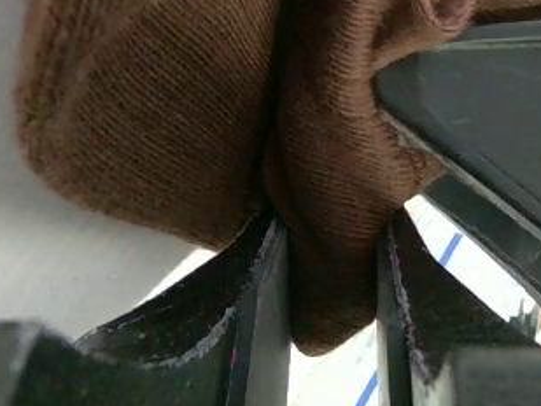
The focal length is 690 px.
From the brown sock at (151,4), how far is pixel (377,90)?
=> 43 mm
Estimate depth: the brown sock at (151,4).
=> 88 mm
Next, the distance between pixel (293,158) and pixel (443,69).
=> 30 mm
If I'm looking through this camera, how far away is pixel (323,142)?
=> 116 mm
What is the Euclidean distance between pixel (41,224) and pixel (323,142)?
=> 45 mm
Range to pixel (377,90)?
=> 115 mm
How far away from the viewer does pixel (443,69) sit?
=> 113 mm
